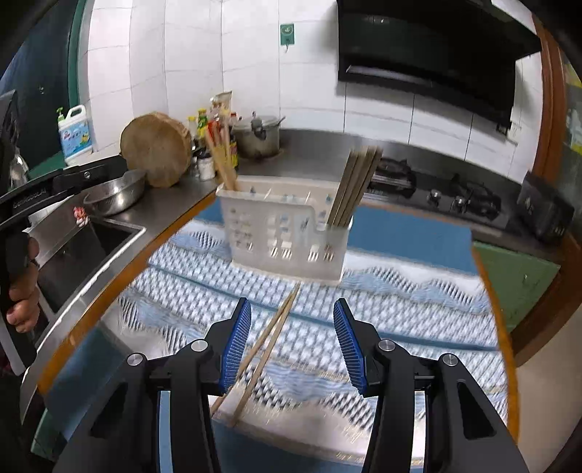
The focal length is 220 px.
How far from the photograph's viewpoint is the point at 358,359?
0.244 ft

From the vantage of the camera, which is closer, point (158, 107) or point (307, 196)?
point (307, 196)

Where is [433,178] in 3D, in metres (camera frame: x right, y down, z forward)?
(0.672, -0.324, 0.861)

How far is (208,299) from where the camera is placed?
0.333 metres

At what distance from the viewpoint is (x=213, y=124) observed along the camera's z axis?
0.706m

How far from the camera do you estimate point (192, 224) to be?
1.633 feet

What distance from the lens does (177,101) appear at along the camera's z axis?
2.329ft

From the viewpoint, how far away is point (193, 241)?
17.70 inches

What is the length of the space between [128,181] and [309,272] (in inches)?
33.05

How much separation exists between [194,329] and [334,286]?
0.740ft

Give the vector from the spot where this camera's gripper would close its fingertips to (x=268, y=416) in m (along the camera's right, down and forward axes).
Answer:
(-0.025, 0.153, 0.069)

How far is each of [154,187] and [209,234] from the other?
1.752 ft

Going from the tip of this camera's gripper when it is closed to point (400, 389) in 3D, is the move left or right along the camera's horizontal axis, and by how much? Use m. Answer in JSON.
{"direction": "right", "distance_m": 0.034}

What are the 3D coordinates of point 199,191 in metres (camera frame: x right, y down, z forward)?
(-0.308, -0.189, 0.705)

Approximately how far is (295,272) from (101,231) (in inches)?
25.66

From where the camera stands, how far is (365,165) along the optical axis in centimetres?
18.6

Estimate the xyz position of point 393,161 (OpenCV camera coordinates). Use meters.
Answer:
(0.433, -0.363, 0.824)

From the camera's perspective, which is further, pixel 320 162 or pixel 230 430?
pixel 320 162

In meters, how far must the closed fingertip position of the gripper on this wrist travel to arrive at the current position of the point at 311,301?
0.204

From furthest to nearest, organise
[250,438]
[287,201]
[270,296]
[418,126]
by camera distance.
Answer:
1. [418,126]
2. [270,296]
3. [287,201]
4. [250,438]

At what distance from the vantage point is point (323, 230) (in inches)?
11.55

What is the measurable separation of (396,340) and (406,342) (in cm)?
1.5

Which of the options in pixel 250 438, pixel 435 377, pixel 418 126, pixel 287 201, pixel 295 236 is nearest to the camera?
pixel 435 377

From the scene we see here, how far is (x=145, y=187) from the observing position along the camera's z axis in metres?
0.783

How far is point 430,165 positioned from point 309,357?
41.98 inches

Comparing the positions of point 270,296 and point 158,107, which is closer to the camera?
point 270,296

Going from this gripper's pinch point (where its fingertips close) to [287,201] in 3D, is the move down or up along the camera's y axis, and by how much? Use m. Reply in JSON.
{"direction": "up", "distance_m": 0.094}
